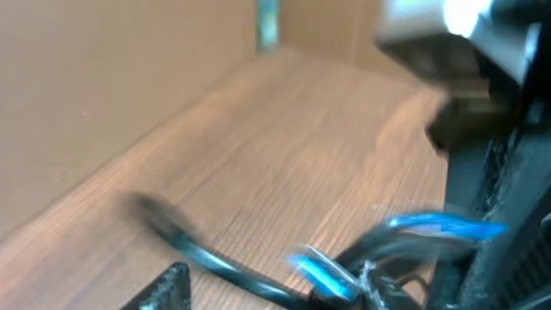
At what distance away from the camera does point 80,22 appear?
0.555 meters

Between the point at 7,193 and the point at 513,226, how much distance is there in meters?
0.616

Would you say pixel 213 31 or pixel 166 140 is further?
pixel 213 31

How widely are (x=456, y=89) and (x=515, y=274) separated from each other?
77 millimetres

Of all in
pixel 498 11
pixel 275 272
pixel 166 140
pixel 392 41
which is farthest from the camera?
pixel 166 140

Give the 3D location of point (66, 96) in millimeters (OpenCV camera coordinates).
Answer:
(-305, -85, 577)

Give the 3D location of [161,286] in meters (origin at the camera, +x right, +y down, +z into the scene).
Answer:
(-0.023, 0.026, 0.079)

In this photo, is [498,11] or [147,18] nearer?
[498,11]

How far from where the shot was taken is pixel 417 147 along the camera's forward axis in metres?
0.710

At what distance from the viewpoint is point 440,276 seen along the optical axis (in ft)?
0.475

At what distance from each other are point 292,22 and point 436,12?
88.0cm

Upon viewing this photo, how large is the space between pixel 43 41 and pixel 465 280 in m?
0.567

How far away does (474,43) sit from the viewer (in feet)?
0.413

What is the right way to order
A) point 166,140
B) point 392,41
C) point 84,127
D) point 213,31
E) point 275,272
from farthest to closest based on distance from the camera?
point 213,31
point 166,140
point 84,127
point 275,272
point 392,41

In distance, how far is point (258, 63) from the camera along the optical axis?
93.7 cm

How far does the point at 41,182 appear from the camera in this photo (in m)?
0.591

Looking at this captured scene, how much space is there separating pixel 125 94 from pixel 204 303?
37.2cm

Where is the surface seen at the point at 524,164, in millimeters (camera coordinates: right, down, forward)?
(88, 3, 137)

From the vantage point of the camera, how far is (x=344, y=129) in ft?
2.466

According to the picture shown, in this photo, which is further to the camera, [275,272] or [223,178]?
[223,178]

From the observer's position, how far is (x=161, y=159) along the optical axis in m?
0.692

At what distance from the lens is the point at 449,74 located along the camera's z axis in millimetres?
155

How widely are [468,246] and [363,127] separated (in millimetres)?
630
